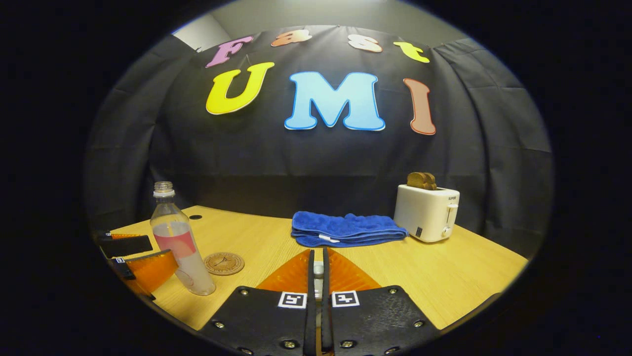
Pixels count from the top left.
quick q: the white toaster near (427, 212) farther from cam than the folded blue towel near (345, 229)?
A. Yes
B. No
B.
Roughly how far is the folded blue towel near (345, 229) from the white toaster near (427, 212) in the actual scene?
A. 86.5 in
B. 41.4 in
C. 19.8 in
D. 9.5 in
D.
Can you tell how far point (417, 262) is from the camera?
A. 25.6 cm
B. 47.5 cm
A.
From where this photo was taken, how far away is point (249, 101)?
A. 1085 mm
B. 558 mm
B.
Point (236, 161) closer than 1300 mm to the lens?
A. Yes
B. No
A.
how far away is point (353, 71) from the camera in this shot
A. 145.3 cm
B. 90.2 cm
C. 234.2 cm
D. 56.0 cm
D.
